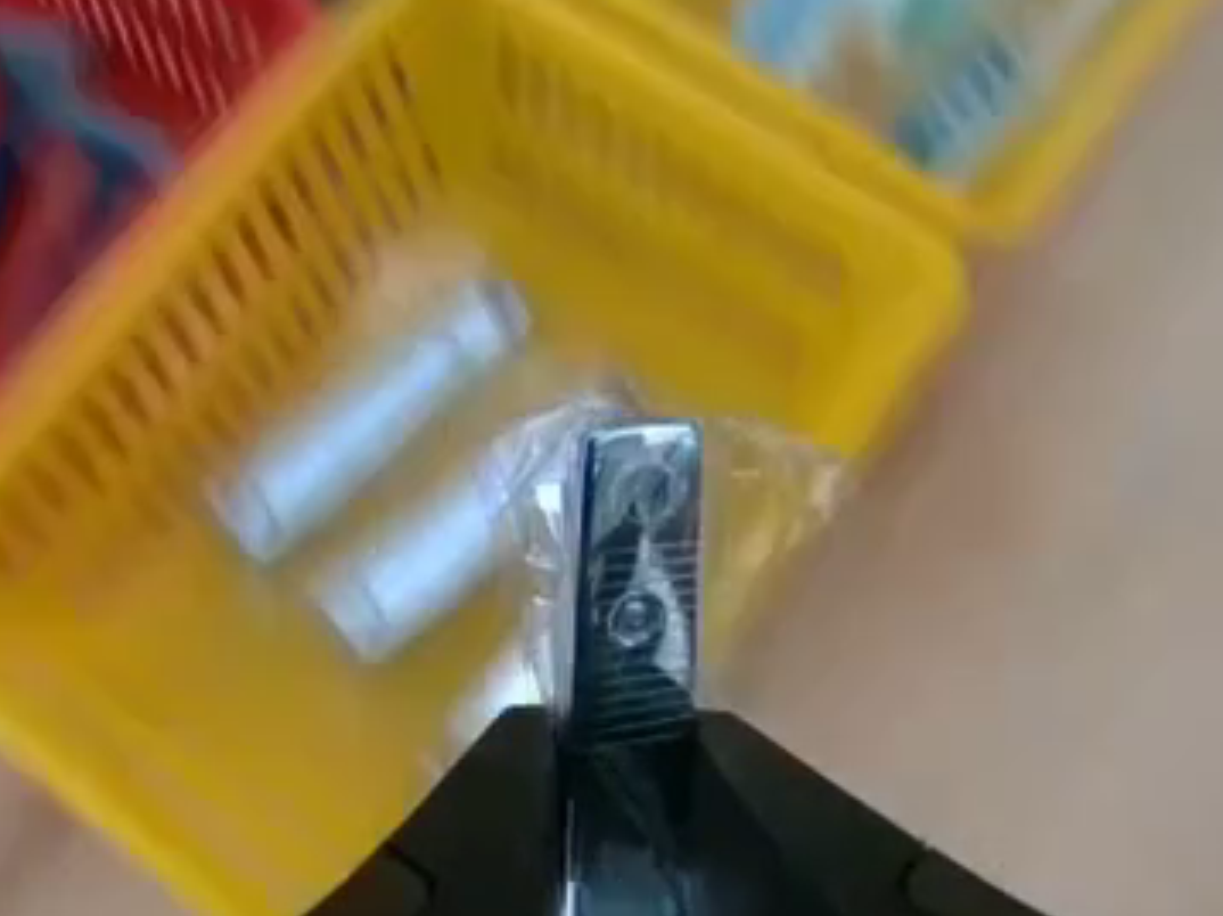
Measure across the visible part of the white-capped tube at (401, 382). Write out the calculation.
True span ~ 7.7 cm
Opposite edges: (232, 536), (508, 286)
Apparent span = sqrt((508 - 232)**2 + (536 - 286)**2) = 372 px
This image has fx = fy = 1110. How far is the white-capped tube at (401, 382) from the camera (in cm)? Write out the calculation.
Depth = focal length * true span / apparent span = 1110 * 7.7 / 372 = 23.0 cm
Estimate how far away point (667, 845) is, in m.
0.100
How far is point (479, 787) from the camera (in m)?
0.087
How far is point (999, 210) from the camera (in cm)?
19.1
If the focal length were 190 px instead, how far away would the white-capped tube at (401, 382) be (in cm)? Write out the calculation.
Depth = focal length * true span / apparent span = 190 * 7.7 / 372 = 3.9 cm
